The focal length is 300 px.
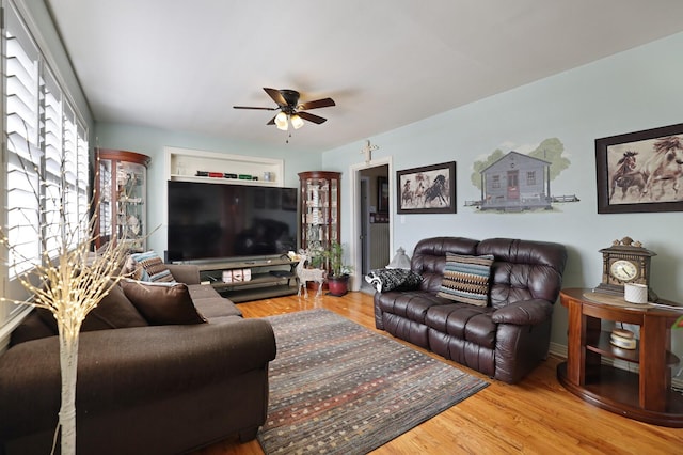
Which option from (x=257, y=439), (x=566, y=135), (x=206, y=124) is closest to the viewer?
(x=257, y=439)

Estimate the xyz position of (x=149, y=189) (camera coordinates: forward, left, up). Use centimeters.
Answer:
(429, 270, 53)

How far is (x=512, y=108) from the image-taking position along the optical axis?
10.1ft

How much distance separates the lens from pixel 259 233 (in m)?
4.92

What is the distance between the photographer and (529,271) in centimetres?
266

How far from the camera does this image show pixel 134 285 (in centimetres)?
170

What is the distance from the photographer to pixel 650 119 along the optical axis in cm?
229

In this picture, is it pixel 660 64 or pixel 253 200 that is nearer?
pixel 660 64

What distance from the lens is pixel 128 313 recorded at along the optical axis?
5.12ft

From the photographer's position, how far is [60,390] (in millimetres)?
1137

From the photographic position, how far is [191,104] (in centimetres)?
340

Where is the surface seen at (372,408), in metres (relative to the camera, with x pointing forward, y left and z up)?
(1.93, -0.20, -1.15)

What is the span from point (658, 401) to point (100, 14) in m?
4.17

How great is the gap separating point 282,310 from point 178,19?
3.22 m

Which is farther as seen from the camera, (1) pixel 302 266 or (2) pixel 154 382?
(1) pixel 302 266

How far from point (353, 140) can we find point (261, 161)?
5.31 feet

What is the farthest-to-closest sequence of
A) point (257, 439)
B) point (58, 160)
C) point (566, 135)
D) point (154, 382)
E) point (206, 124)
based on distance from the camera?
point (206, 124)
point (566, 135)
point (58, 160)
point (257, 439)
point (154, 382)

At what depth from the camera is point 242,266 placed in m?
4.51

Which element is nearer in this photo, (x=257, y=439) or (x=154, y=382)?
(x=154, y=382)

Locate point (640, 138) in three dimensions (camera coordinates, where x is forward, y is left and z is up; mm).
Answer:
(2316, -2277, 678)

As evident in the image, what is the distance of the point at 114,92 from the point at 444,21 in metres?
3.16

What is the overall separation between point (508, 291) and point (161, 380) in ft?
8.78

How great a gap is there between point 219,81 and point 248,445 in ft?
9.46
